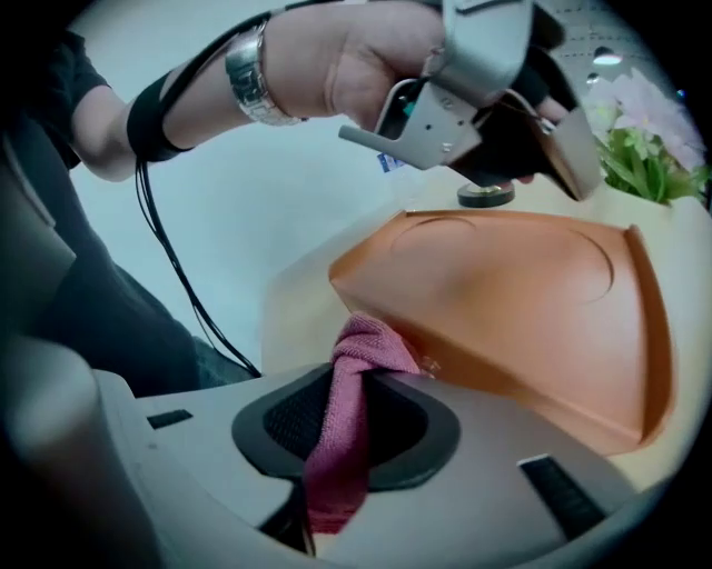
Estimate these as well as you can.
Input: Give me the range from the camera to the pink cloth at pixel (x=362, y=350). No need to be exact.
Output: Roughly 10 cm from the viewpoint.
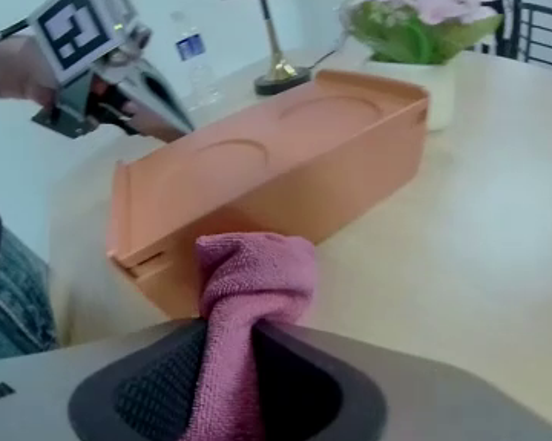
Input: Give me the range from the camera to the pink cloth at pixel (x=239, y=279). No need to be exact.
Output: Roughly 10 cm from the viewpoint.
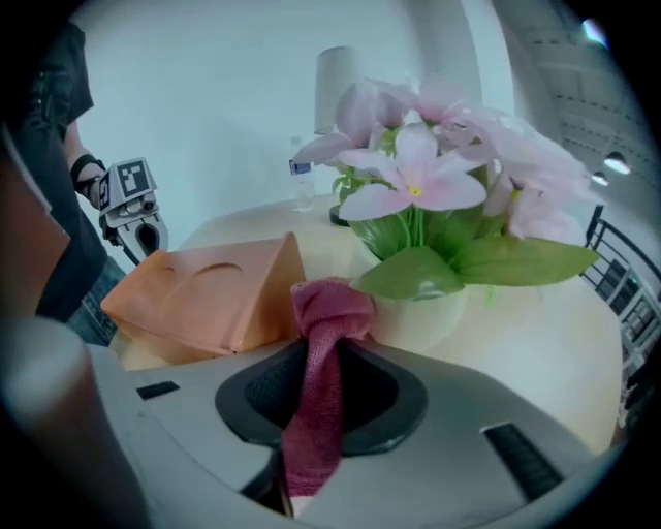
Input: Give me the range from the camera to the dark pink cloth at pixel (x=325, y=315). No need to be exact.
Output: Roughly 10 cm from the viewpoint.
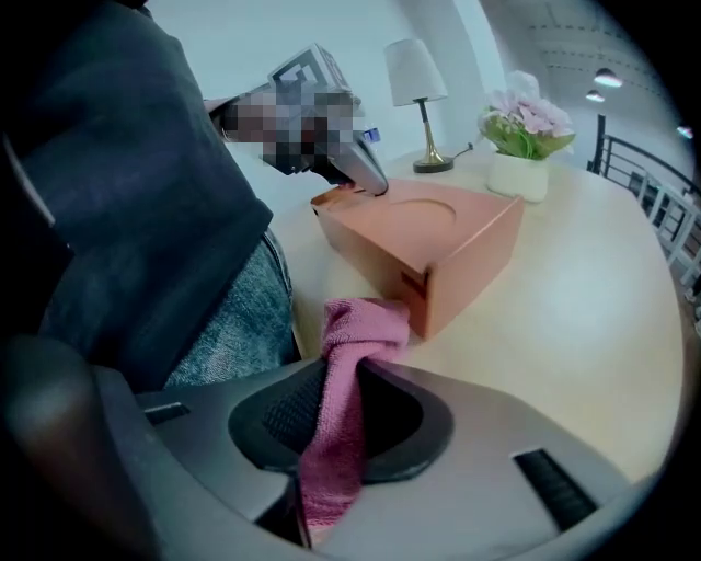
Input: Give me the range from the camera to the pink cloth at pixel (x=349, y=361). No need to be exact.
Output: Roughly 10 cm from the viewpoint.
